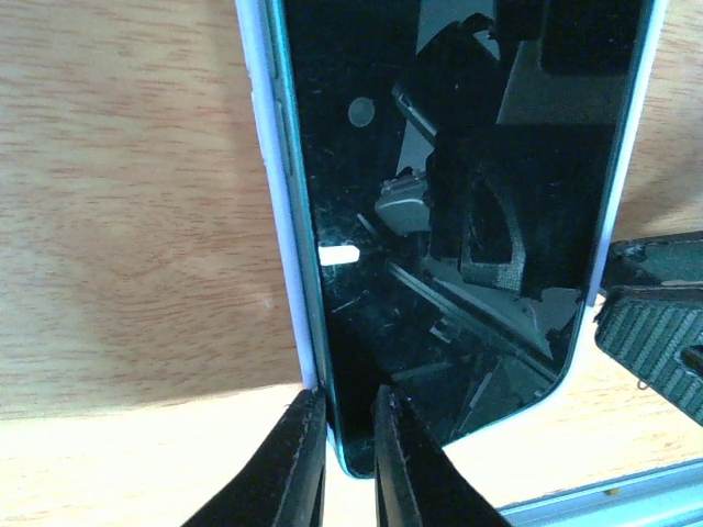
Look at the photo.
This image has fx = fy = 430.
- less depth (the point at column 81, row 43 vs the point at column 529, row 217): The point at column 81, row 43.
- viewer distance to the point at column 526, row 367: 11.2 cm.
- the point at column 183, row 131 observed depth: 7.4 cm.
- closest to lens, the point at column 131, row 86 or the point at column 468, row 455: The point at column 131, row 86.
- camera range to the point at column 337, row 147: 7.2 cm.
